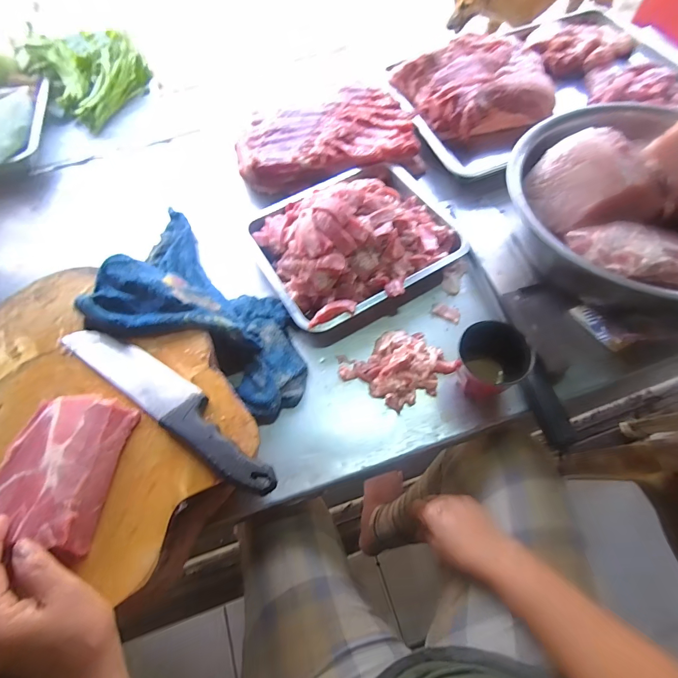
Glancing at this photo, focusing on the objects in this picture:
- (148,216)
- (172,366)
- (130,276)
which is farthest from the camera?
(148,216)

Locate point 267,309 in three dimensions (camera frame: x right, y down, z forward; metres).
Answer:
(-0.106, -0.044, 0.569)

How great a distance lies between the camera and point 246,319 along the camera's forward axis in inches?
21.59

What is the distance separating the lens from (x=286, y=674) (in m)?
0.39

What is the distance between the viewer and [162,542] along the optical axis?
35.4 centimetres

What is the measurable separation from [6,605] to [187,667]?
0.80 meters

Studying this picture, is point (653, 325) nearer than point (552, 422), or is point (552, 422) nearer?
point (552, 422)

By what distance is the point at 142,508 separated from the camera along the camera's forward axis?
0.37m

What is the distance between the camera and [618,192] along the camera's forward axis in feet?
1.66

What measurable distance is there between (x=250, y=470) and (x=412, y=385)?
247 mm

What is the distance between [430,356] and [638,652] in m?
0.34

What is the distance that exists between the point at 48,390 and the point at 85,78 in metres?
0.79

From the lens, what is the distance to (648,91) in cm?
74.5

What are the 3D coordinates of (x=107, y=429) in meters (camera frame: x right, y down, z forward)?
(-0.227, 0.089, 0.374)

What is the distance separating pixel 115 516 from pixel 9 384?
218 millimetres

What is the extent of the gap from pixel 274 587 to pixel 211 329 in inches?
12.16

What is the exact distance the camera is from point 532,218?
0.50m

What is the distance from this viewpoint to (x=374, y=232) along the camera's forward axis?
0.57 metres

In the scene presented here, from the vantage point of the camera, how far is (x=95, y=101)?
0.79 m

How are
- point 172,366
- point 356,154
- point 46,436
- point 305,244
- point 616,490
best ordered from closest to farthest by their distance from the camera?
point 46,436, point 172,366, point 305,244, point 356,154, point 616,490

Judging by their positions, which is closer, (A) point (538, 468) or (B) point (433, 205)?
(A) point (538, 468)

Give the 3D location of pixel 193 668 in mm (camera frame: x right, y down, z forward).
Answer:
(-325, 737, 854)

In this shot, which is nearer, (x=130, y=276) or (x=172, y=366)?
(x=172, y=366)
